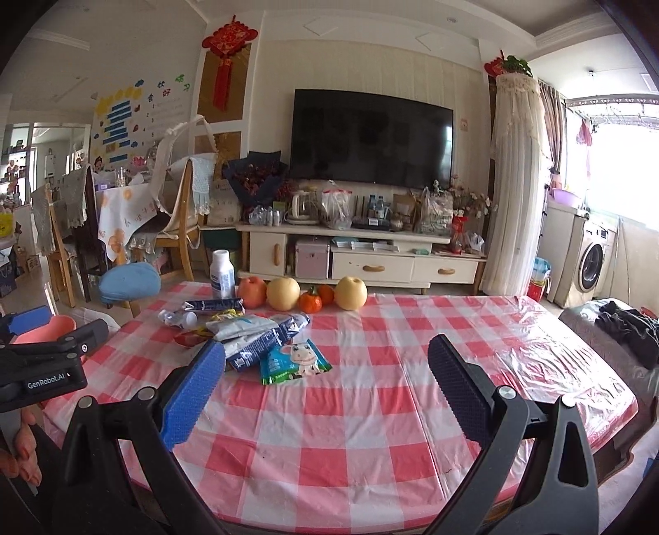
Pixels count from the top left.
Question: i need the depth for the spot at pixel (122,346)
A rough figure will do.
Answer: around 36 cm

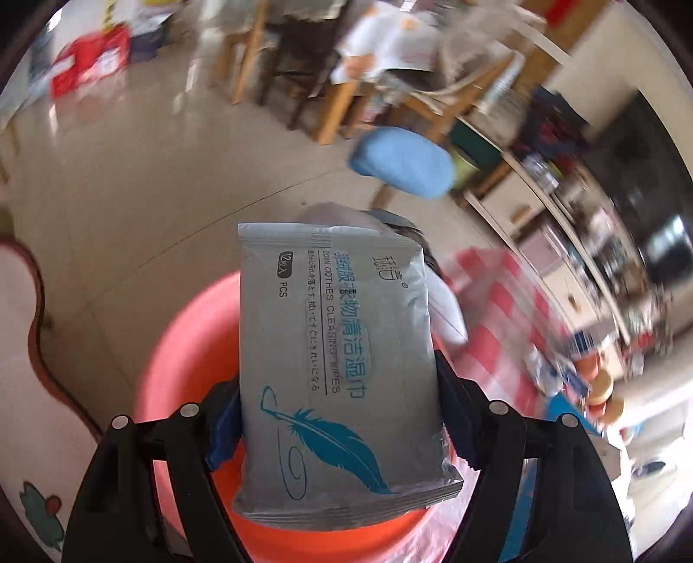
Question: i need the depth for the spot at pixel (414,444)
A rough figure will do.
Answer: around 8 cm

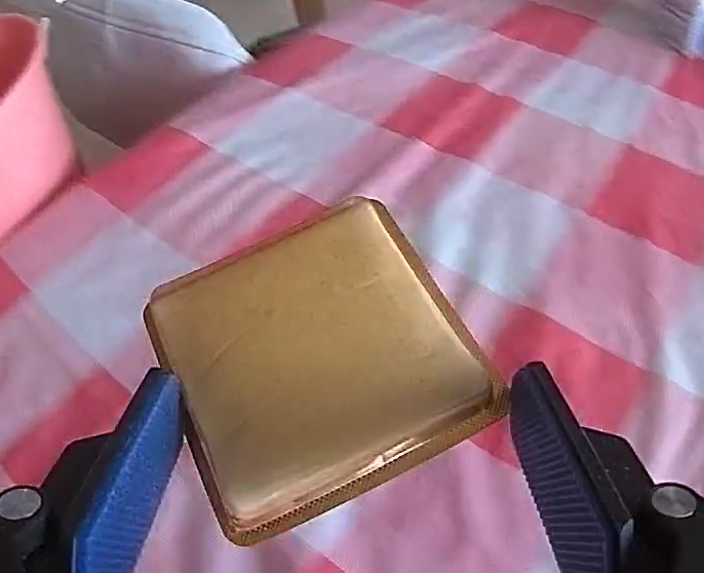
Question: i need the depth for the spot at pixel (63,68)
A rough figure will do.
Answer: around 46 cm

